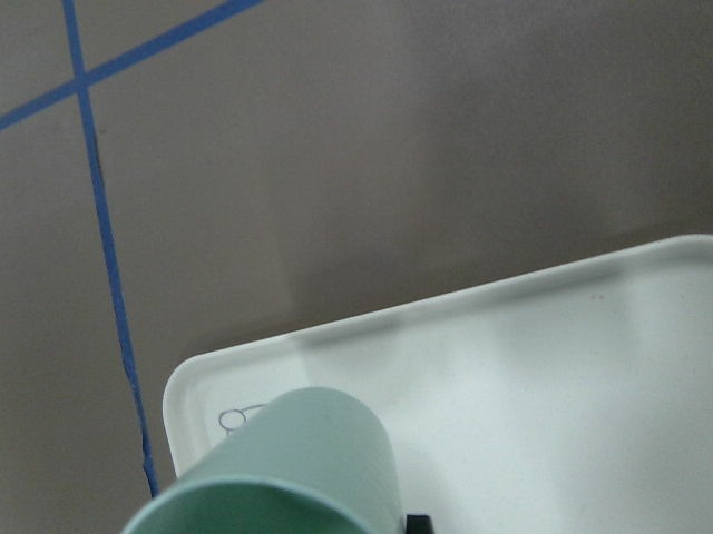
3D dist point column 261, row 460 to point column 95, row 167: 11.3 in
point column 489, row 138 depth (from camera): 9.7 in
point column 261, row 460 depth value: 4.8 in
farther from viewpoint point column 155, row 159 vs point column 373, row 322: point column 155, row 159
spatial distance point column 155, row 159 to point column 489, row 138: 8.0 in
